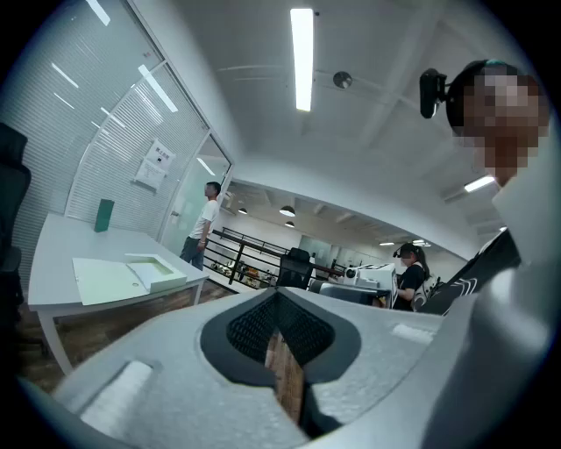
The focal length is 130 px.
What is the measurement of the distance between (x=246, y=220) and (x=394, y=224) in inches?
173.03

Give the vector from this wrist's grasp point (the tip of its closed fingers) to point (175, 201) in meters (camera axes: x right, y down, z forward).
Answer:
(-1.342, -0.341, 1.347)

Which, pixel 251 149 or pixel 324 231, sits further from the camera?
pixel 324 231

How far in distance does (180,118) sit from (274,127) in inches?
77.10

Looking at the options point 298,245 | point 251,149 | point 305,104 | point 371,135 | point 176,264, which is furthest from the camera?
point 298,245

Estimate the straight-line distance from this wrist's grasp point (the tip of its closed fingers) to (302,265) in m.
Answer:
2.05

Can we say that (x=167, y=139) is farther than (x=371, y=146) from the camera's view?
No

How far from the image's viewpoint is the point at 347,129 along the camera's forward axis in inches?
82.13

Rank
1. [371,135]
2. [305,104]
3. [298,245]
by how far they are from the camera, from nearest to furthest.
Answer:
[305,104], [371,135], [298,245]

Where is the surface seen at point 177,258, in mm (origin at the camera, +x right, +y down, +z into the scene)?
(-845, 292, 933)

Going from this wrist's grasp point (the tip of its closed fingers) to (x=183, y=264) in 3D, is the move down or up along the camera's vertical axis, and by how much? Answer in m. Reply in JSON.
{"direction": "down", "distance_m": 0.267}

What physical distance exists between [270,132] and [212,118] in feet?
4.87

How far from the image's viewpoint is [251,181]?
256.4 cm

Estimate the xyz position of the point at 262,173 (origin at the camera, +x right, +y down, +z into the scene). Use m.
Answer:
(-0.328, -1.024, 2.587)

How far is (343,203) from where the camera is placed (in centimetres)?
240.7

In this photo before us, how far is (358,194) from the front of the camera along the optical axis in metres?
2.42

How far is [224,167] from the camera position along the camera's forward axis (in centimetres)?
236.6

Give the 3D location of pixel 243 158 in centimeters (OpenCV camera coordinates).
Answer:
(-77.1, -142.1, 266.7)

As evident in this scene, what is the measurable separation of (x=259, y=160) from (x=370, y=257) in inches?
197.72

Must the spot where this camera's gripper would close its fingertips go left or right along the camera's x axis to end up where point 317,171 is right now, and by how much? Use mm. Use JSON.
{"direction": "right", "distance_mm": 786}

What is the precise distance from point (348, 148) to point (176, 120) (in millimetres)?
3122

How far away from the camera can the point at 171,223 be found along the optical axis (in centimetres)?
159.1

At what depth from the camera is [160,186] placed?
46.65 inches

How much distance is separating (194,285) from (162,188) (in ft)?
4.03

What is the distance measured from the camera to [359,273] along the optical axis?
0.20 metres

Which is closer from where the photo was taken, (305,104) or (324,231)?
(305,104)

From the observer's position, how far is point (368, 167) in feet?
8.11
